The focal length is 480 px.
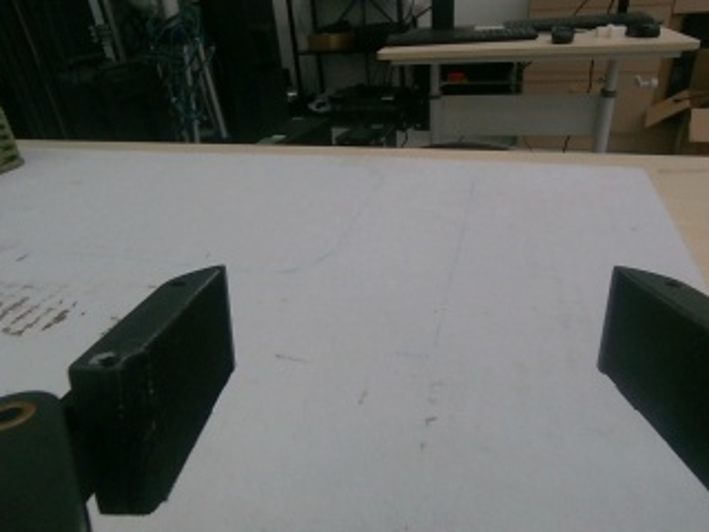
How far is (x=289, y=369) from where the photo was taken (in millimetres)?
204

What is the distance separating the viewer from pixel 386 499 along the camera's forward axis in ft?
0.49

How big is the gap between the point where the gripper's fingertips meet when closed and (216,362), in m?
0.04

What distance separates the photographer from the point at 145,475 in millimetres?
69

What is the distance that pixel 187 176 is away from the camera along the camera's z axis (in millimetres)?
428

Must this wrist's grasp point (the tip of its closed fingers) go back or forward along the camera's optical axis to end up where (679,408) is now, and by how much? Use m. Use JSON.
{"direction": "back", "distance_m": 0.034}

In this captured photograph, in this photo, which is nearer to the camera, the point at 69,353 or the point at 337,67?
the point at 69,353

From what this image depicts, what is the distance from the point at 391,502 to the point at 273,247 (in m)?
0.18

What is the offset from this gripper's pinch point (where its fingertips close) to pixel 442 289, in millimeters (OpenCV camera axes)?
(32, 6, 133)

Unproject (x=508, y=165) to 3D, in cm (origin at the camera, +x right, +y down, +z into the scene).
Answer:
(12.6, -8.3, 39.0)

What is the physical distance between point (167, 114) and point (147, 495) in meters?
2.30

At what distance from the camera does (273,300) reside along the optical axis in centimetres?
25.0

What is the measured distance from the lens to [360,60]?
3115 millimetres

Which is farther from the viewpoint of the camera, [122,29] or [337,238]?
[122,29]

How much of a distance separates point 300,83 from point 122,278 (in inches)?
123.42

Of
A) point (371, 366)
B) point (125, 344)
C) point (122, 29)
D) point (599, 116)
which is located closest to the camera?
point (125, 344)

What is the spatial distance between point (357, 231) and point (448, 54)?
1.14 meters

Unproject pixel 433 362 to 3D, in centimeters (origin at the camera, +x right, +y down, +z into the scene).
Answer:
(3.3, 4.0, 20.0)

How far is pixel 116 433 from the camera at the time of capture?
66 mm

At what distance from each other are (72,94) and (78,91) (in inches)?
1.07

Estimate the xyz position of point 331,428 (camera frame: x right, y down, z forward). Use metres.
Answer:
(-0.008, 0.059, 0.175)

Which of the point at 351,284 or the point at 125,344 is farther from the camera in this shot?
the point at 351,284

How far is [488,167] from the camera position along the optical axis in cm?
38.7

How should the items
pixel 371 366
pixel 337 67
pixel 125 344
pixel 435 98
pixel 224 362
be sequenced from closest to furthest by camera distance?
pixel 125 344, pixel 224 362, pixel 371 366, pixel 435 98, pixel 337 67

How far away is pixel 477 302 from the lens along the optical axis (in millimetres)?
233

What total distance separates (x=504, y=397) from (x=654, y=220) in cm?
18.7

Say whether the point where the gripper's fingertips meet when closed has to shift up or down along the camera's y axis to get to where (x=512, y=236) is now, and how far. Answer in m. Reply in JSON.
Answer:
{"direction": "up", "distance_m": 0.024}
